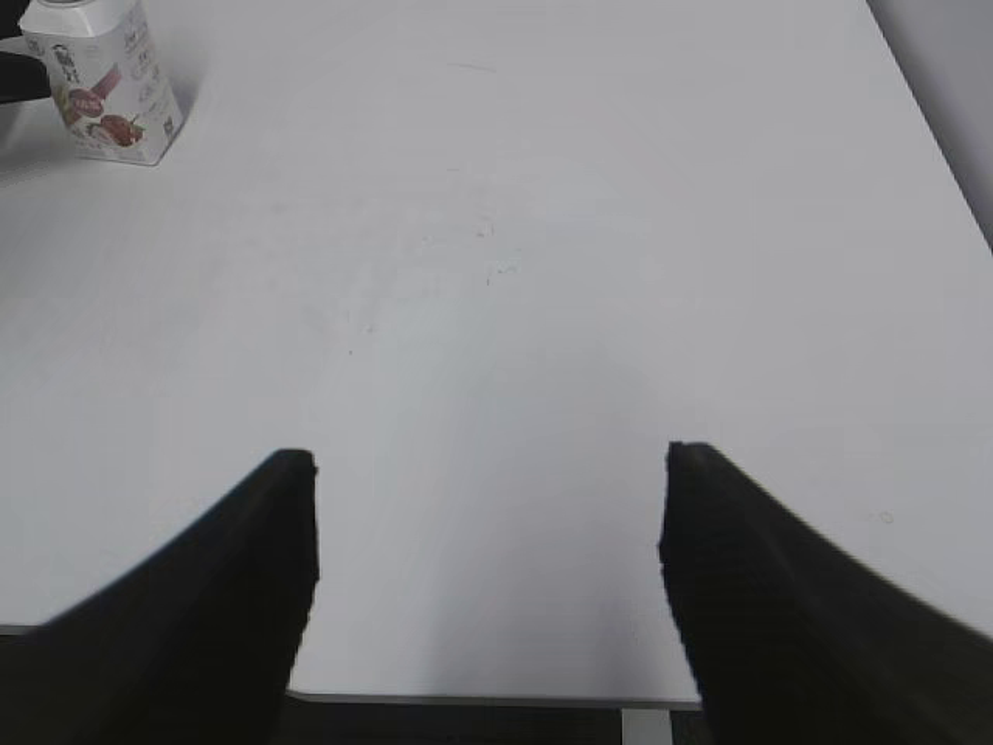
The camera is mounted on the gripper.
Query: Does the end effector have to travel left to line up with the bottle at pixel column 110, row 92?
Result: yes
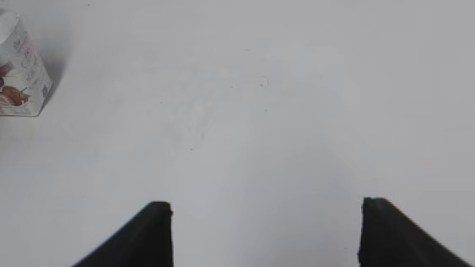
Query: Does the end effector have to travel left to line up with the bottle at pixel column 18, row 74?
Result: yes
